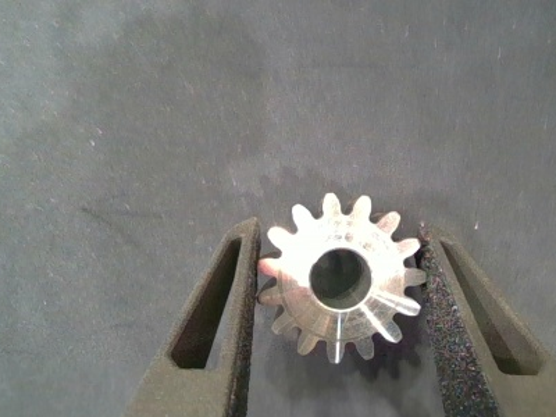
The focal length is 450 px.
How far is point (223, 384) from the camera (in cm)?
7.3
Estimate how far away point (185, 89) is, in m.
0.15
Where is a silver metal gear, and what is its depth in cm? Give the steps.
Pixel: (356, 306)
Opposite edges: (341, 209), (341, 359)
Size in pixels = 359 - 209 = 150 px
Physical size ≈ 4.0 cm
Depth = focal length × physical size / size in pixels = 450 × 4.0 / 150 = 12.0 cm
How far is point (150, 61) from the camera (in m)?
0.15
